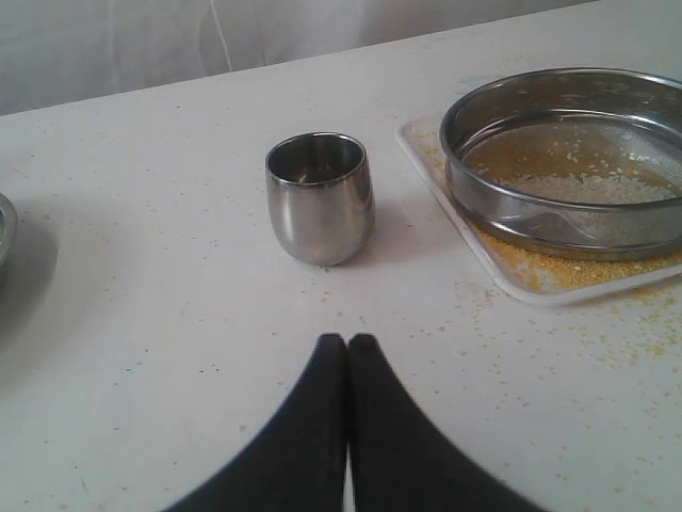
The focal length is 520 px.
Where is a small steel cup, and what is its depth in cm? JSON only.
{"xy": [318, 196], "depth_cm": 32.1}
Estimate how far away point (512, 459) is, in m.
0.25
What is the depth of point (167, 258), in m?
0.39
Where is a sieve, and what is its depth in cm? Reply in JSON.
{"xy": [570, 160], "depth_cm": 44.1}
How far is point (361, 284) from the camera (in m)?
0.35
